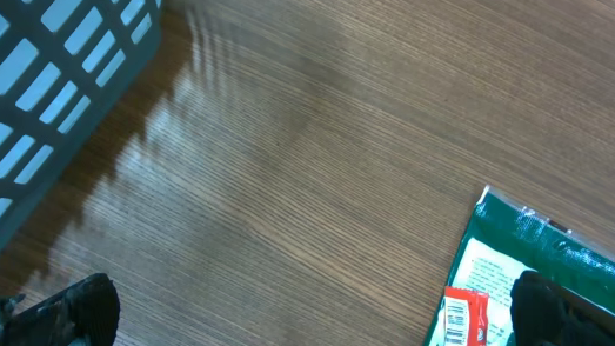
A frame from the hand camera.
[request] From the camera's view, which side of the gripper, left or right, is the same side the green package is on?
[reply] right
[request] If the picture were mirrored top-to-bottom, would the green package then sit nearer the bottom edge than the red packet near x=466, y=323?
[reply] yes
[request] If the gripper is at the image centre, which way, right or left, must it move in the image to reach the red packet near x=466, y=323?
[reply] right
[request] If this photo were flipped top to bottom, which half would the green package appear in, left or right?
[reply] right
